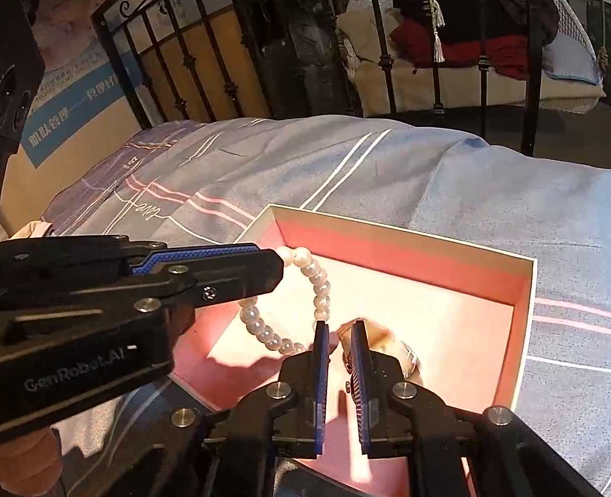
Find the depth of the blue plaid bedspread near <489, 186>. Give it in inches. Don't guess: give n/a if it isn't shown.

9.8

Compared with the surface at <329, 91>, is the surface at <217, 429> farther from the camera? Write 1 for yes and 0 for no.

0

Where in the image can you see an open pink box? Don't guess: give n/a if it isn't shown.

<439, 246>

Is the surface at <535, 225> nearer the camera than the surface at <150, 205> is? Write 1 for yes and 0 for no.

1

